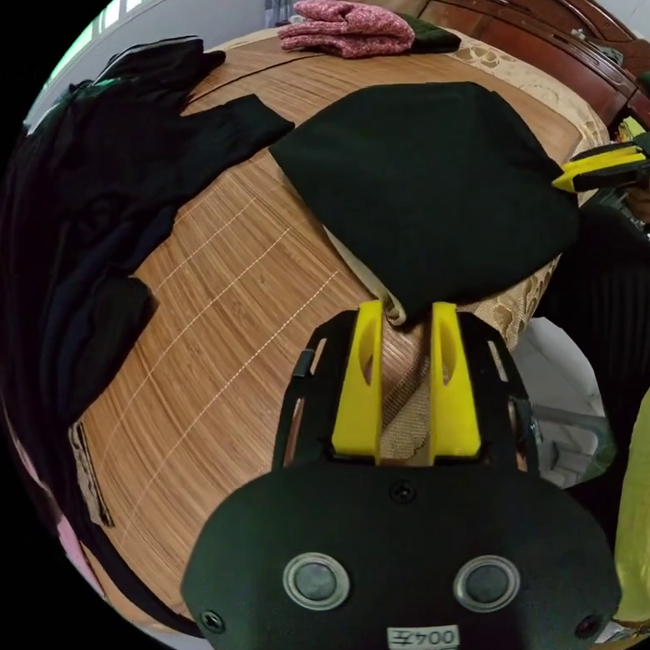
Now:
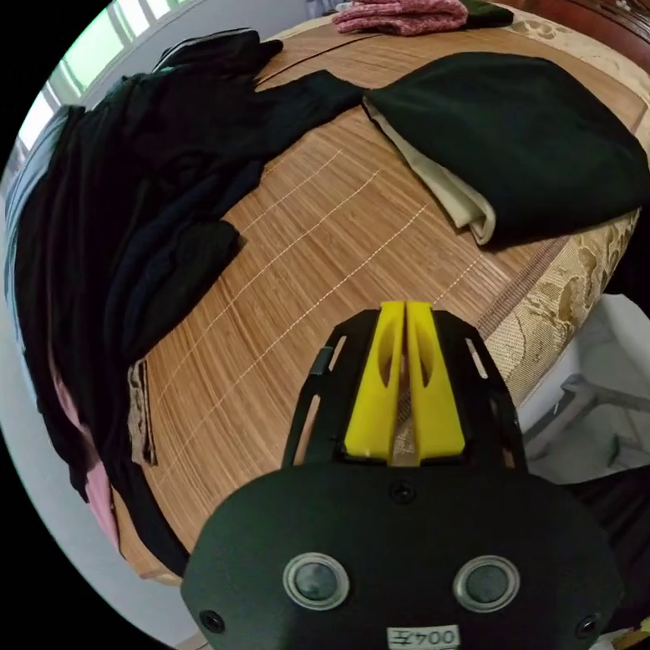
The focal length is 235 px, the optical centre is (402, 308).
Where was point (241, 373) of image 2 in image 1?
[169, 448]
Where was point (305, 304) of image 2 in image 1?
[218, 381]
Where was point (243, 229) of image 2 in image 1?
[155, 288]
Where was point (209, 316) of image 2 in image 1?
[131, 385]
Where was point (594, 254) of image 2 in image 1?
[510, 309]
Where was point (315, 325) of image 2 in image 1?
[230, 403]
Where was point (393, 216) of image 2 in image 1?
[302, 284]
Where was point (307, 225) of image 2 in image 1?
[215, 289]
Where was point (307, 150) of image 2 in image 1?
[220, 195]
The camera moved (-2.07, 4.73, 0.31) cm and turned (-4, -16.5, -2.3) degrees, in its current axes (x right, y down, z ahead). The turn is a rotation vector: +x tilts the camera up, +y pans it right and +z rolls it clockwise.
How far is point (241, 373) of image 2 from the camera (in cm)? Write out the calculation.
Match in image 1: (169, 448)
Lens distortion: too large to triangulate
Estimated depth ≈ 18.2 cm
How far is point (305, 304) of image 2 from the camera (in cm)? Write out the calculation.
Match in image 1: (218, 381)
Lens distortion: too large to triangulate
Estimated depth ≈ 19.6 cm
